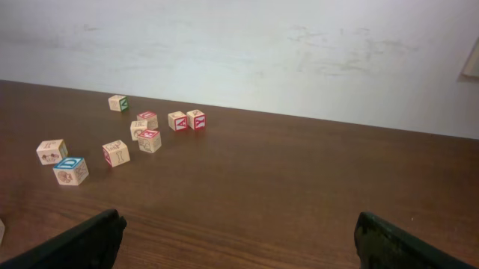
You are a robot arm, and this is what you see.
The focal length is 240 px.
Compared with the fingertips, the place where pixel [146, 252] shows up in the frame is lower.
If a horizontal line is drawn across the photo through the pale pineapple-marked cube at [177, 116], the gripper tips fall below it.
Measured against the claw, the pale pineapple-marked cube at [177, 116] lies left.
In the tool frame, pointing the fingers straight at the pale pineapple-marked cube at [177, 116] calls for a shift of 131mm to the left and 110mm down.
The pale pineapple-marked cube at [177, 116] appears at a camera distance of 514mm.
